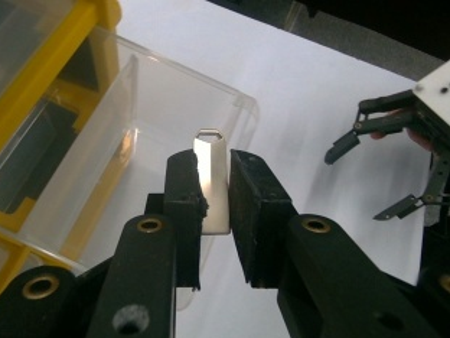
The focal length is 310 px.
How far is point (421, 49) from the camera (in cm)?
134.6
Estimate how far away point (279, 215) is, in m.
0.077
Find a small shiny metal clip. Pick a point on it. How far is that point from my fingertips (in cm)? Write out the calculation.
Where the fingertips would meet: at (208, 179), depth ≈ 11.2 cm
Small shiny metal clip: at (208, 143), depth ≈ 9.7 cm
Ahead = object depth - fingertip depth = 9.7 - 11.2 = -1.5 cm
Right of the fingertips ≈ -0.1 cm
Down from the fingertips ≈ -1.1 cm
Distance = sqrt(ahead^2 + right^2 + down^2) = sqrt((-1.5)^2 + (-0.1)^2 + (-1.1)^2) = 1.9 cm
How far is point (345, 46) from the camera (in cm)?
136.2
